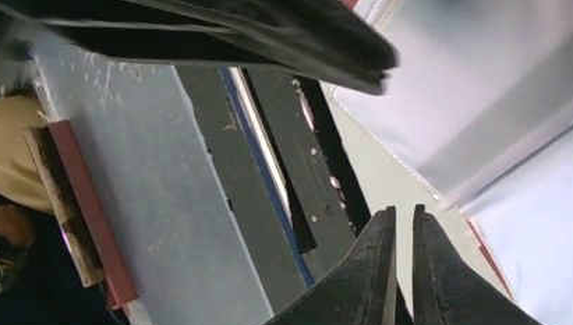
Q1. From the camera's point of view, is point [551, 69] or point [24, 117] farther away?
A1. point [24, 117]

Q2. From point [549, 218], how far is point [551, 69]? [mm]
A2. 47

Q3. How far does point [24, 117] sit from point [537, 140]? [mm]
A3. 728

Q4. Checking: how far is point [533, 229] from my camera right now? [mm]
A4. 170

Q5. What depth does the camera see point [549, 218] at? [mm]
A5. 163

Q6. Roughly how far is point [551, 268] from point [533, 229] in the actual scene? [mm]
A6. 13

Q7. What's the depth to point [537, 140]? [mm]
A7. 153

